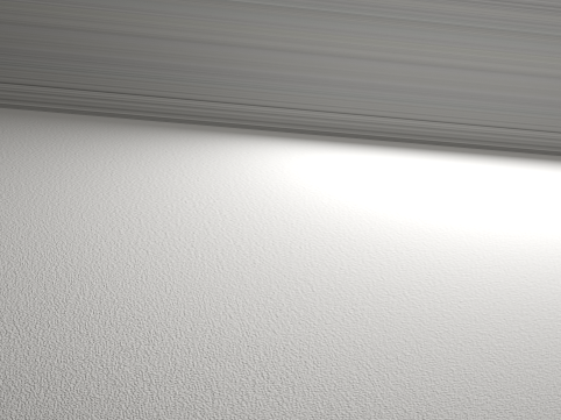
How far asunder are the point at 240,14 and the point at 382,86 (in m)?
0.63

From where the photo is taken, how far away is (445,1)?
3956 mm

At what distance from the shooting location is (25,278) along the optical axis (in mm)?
2275

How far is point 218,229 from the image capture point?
2.78 meters

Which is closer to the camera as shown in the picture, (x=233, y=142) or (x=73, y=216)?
(x=73, y=216)

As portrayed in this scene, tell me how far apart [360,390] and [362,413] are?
0.29 feet

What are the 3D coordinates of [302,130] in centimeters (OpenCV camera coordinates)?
(8, -30, 400)

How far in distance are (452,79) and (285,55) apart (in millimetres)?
674

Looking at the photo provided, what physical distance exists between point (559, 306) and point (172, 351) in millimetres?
1041

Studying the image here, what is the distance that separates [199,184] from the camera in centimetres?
315

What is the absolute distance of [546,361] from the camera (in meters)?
2.29

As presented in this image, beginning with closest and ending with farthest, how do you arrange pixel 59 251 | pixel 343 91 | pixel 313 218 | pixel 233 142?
pixel 59 251 → pixel 313 218 → pixel 233 142 → pixel 343 91

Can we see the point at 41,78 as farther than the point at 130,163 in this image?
Yes

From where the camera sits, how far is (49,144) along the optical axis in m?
3.34

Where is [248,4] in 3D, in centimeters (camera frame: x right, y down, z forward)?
(-12, -76, 379)

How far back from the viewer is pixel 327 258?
8.82ft

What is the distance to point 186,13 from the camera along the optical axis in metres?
3.76

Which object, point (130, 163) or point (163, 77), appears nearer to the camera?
point (130, 163)

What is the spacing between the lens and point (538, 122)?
4.19m

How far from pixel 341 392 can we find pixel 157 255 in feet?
2.30

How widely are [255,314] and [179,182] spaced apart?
95 centimetres

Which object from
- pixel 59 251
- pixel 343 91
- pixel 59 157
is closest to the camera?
pixel 59 251

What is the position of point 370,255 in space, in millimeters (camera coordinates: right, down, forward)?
(232, 113, 2765)
